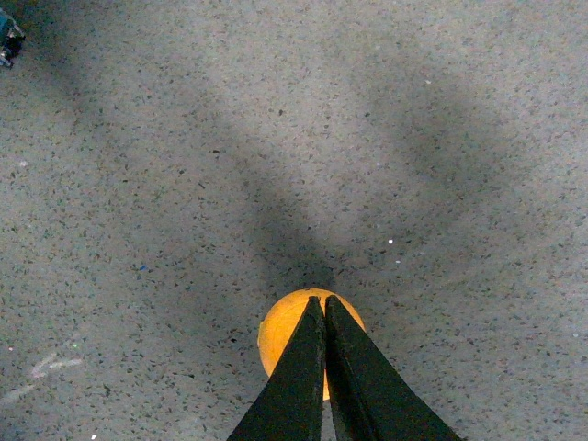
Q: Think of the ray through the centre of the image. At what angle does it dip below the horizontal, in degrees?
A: 73
